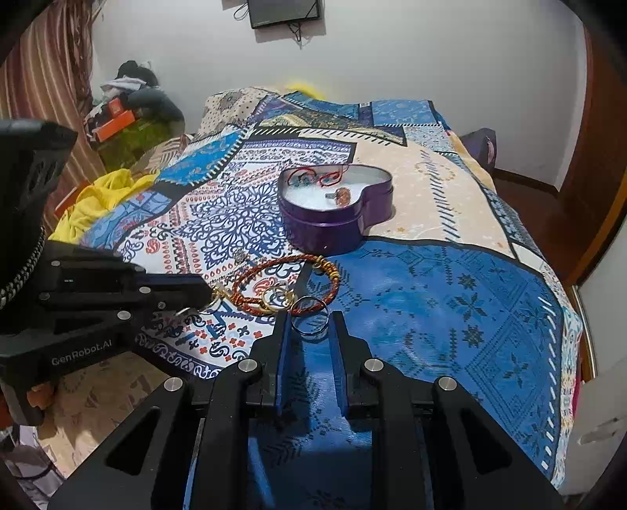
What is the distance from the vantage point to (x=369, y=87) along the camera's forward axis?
1.103 metres

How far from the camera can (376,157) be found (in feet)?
0.938

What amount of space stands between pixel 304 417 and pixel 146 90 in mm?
1917

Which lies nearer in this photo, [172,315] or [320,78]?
[172,315]

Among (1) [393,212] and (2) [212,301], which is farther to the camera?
(1) [393,212]

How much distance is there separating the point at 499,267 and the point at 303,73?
4.839 ft

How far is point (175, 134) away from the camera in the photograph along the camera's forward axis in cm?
150.4

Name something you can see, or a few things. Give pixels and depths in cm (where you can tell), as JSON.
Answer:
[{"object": "purple heart-shaped tin", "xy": [337, 228], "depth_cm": 15.2}, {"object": "gold ring", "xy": [214, 301]}, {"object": "red-and-gold braided bracelet", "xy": [290, 283]}, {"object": "yellow cloth", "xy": [98, 200]}, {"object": "pink-stone ring", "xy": [342, 196]}, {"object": "thin metal ring", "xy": [312, 316]}]

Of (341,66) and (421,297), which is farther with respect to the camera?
(341,66)

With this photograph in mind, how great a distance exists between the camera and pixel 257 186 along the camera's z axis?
10.58 inches

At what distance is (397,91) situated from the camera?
1074mm

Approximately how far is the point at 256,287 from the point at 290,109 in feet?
1.942

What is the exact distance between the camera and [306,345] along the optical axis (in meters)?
0.124

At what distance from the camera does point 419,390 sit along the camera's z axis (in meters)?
0.065

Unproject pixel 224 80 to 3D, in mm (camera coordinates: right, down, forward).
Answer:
(-522, -1159, 1191)

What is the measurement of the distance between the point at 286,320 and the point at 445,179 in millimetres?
244

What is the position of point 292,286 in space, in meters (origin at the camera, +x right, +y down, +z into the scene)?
(-0.008, 0.017, 0.154)

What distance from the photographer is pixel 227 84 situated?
121.5 centimetres
